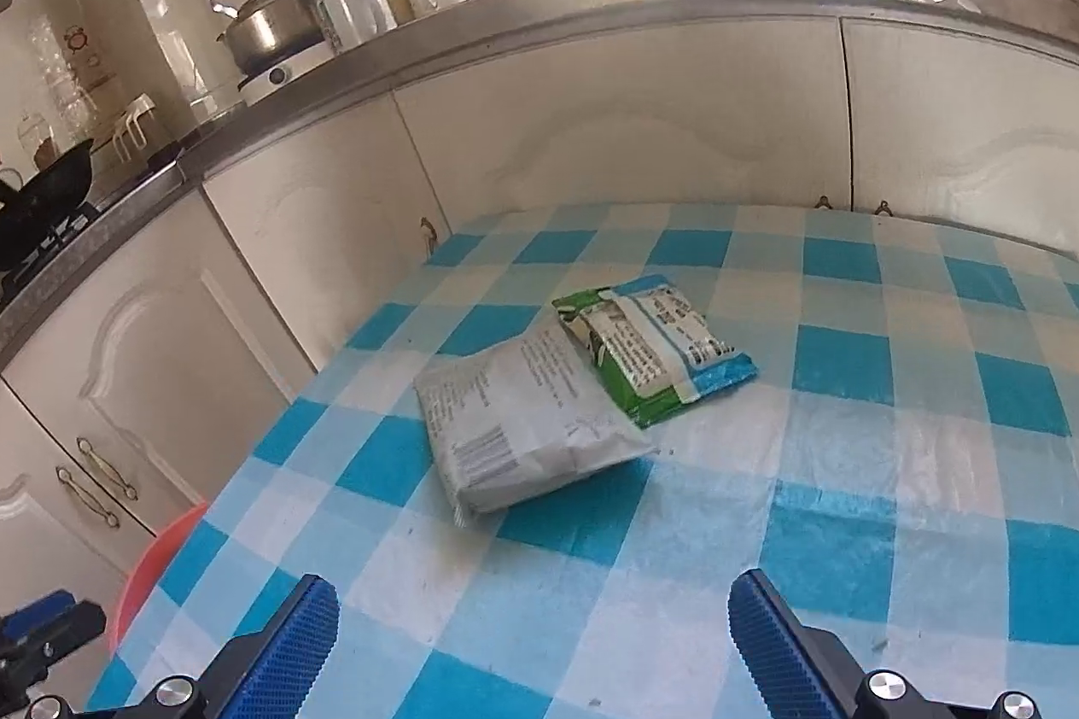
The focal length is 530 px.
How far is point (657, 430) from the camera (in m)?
0.25
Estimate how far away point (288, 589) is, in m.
0.24
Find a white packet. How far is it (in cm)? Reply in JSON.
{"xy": [522, 420], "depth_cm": 24.3}
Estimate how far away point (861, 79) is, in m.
0.26
